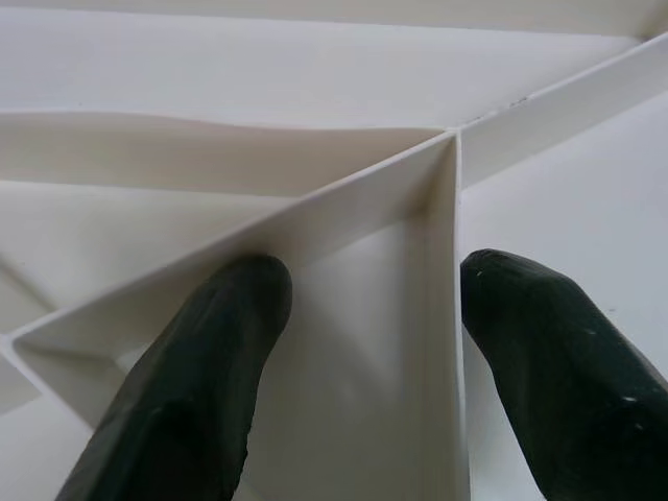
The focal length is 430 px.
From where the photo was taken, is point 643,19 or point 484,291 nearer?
point 484,291

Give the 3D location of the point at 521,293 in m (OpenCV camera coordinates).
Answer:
(0.032, 0.008, 0.074)

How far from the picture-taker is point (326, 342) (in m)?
0.11

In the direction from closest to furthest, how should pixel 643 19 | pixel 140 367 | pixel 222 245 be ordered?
pixel 140 367, pixel 222 245, pixel 643 19

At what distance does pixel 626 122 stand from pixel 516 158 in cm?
3.9

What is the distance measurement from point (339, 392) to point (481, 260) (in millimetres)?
50

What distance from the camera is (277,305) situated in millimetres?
89

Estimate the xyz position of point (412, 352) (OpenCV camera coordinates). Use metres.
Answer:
(0.020, 0.028, 0.113)

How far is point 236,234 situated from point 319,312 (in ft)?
0.12

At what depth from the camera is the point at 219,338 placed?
2.62 inches

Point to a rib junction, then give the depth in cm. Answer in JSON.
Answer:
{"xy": [444, 168], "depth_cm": 10.4}

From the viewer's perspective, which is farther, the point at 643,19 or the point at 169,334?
the point at 643,19

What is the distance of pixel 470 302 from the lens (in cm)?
8.9

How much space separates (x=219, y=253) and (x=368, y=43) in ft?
0.38

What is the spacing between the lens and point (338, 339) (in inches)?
4.48

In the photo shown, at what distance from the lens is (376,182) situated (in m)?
0.09

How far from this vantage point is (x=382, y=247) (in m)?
0.12

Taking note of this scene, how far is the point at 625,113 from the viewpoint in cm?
14.4
